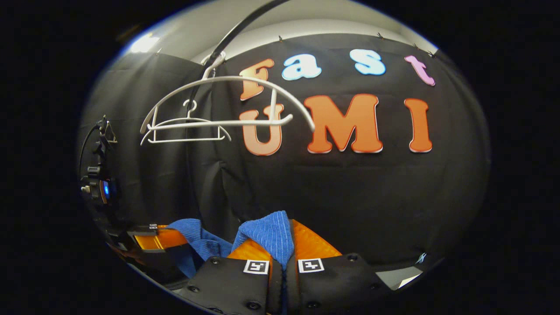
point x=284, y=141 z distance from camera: 774 mm
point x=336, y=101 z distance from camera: 628 mm
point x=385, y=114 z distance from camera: 529 mm
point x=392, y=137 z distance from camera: 530 mm
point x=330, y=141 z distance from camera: 668 mm
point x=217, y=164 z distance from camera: 1036 mm
